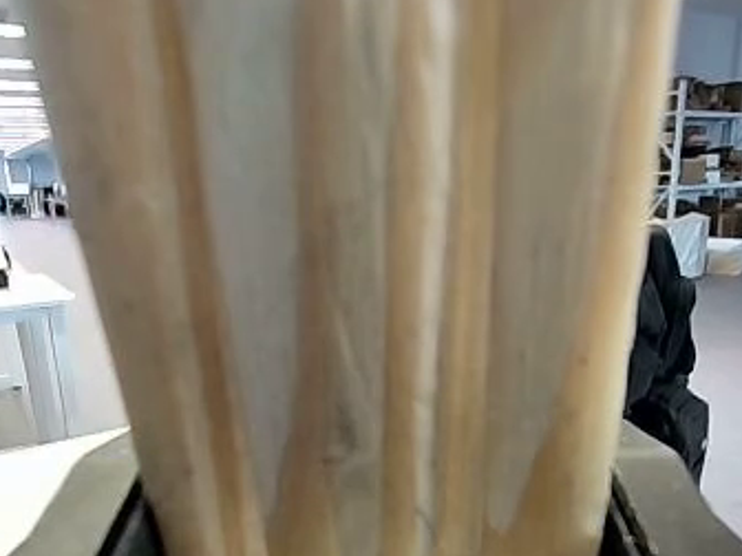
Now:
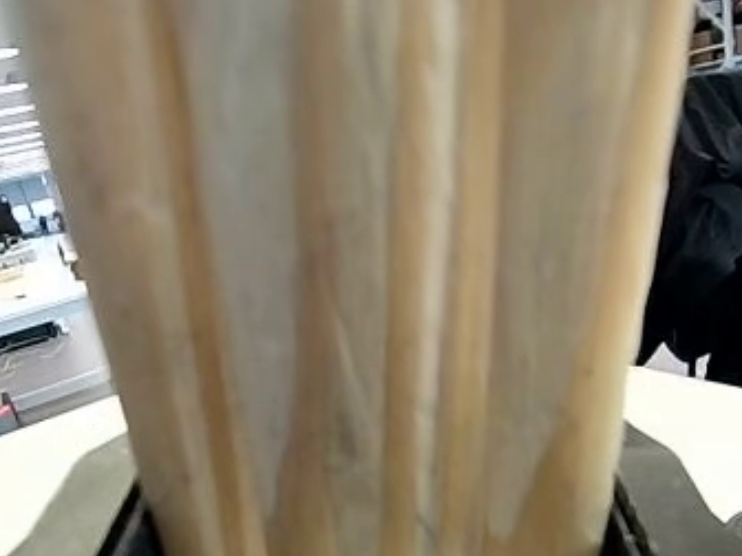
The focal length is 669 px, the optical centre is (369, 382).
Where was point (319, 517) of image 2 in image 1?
moved
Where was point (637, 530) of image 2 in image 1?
on the gripper
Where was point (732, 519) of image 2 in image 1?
out of view
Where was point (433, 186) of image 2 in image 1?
moved
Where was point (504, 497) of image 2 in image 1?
moved
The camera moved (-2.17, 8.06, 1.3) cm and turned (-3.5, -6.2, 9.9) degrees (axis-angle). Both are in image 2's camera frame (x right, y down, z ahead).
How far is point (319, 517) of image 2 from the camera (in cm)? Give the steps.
Match in image 1: it moved, so can't triangulate
Estimated depth: about 6.4 cm
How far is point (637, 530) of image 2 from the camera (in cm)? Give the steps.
Match in image 1: it moves with the camera, so can't triangulate
Estimated depth: about 6.2 cm
